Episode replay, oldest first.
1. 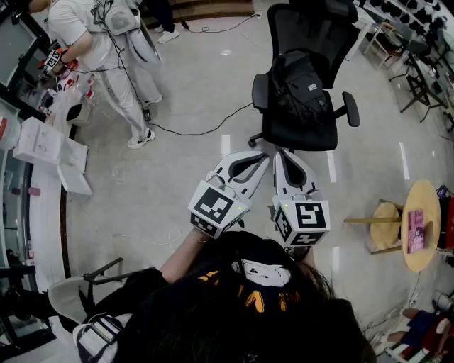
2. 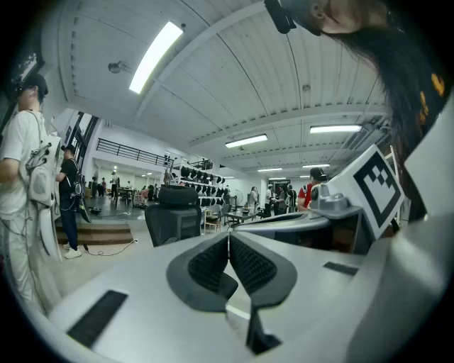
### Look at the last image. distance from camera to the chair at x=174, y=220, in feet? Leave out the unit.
2.8

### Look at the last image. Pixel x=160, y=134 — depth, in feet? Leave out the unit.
8.7

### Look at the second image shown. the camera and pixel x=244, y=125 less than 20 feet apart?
Yes.

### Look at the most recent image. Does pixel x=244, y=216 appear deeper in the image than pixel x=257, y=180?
No.

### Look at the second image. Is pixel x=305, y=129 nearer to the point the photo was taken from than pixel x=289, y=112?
No.

